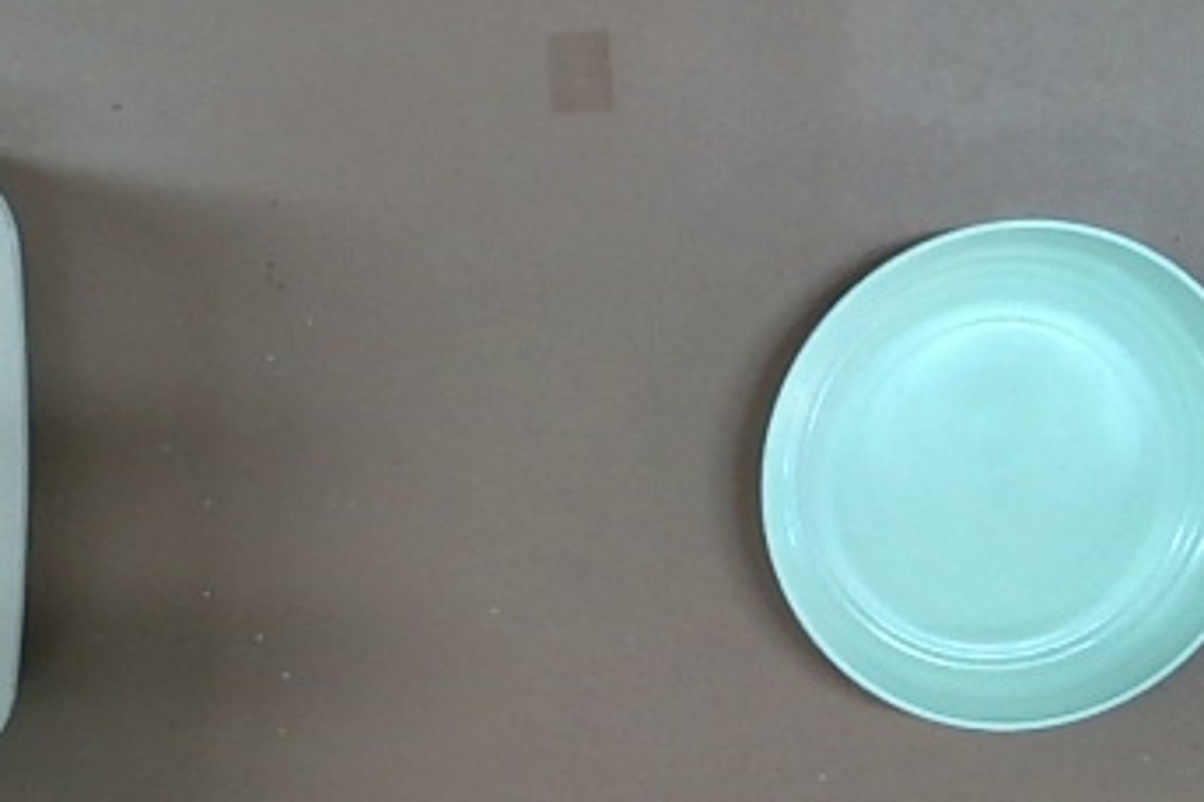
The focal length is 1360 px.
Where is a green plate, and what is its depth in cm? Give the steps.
Pixel: (1020, 436)
Endpoints: (1018, 222), (1018, 726)
Size in the image = 726 − 222 = 504 px
Real size ≈ 19.8 cm
Distance = focal length × real size ÷ size in the image = 1360 × 19.8 ÷ 504 = 53.4 cm
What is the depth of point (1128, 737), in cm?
55.9
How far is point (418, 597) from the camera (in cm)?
54.6
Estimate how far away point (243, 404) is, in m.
0.534
